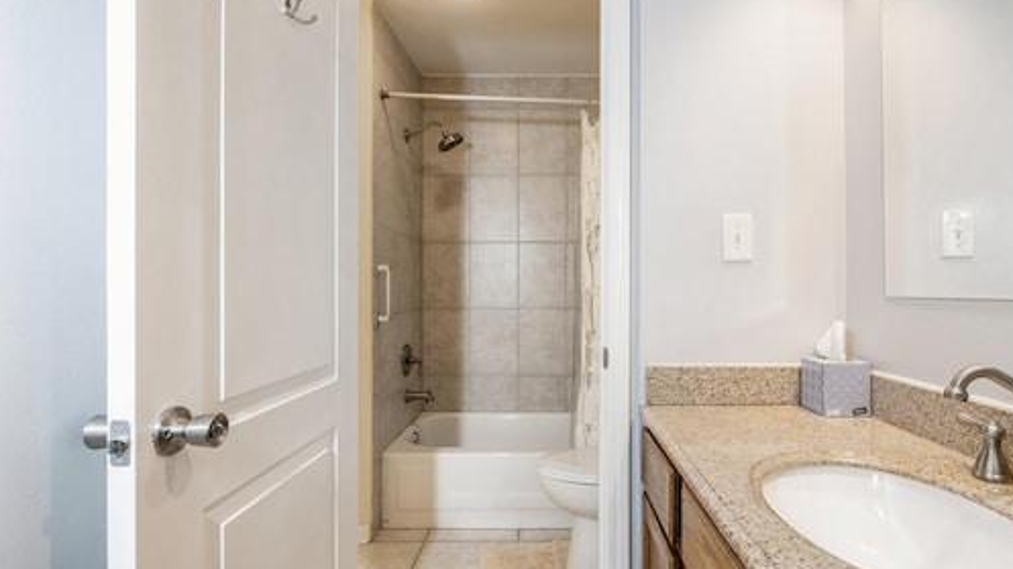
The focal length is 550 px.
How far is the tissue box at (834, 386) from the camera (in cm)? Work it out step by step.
Edges: (798, 386), (871, 386)
Real span ≈ 17.1 cm
Span in pixels = 871 - 798 = 73 px
Distance = focal length * real span / span in pixels = 550 * 17.1 / 73 = 128.8 cm
